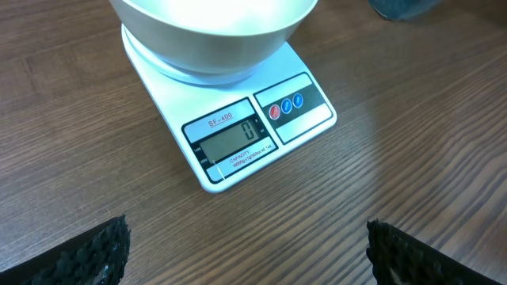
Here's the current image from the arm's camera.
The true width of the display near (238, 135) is 1.9 cm.
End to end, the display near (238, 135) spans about 5.1 cm.
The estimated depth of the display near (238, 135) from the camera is 22.4 cm.
